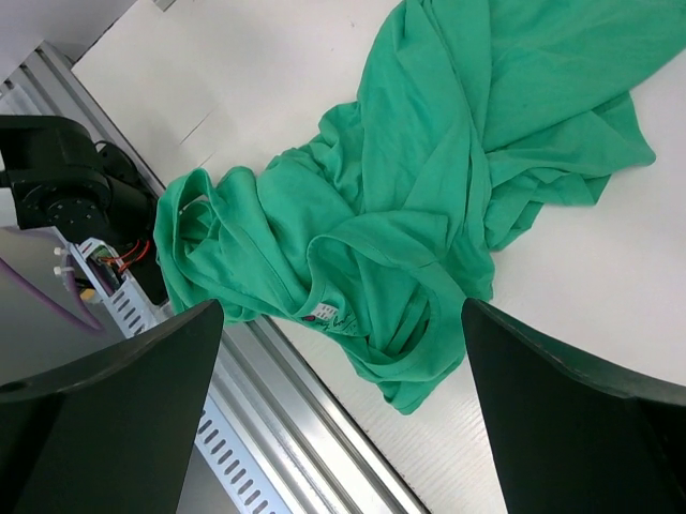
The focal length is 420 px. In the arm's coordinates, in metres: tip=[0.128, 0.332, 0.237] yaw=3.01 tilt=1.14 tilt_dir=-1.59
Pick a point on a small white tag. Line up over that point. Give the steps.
Small white tag: pixel (323, 311)
Going straight down, the gripper lands at: (405, 341)
Gap right in the picture ~ -0.060 m
Gap up in the picture ~ 0.023 m
Picture right, in the arm's axes = (cos(yaw), sin(yaw)) = (cos(3.01), sin(3.01)) = (-0.991, 0.131)
Picture up, in the arm's axes = (-sin(yaw), cos(yaw)) = (-0.131, -0.991)
Move = gap right * picture right + gap up * picture up = -0.060 * (-0.991, 0.131) + 0.023 * (-0.131, -0.991) = (0.056, -0.031) m
New position = tip + move = (0.128, 0.332) + (0.056, -0.031) = (0.184, 0.301) m
Length of the move = sqrt(0.056**2 + (-0.031)**2) = 0.064 m
Already lined up (within 0.02 m)? 0.064 >= 0.02, so no
